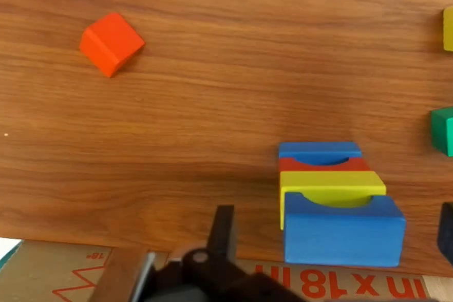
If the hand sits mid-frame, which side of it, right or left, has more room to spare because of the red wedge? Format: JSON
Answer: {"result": "right"}
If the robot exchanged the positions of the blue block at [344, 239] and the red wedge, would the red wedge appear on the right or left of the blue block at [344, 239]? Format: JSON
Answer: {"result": "right"}
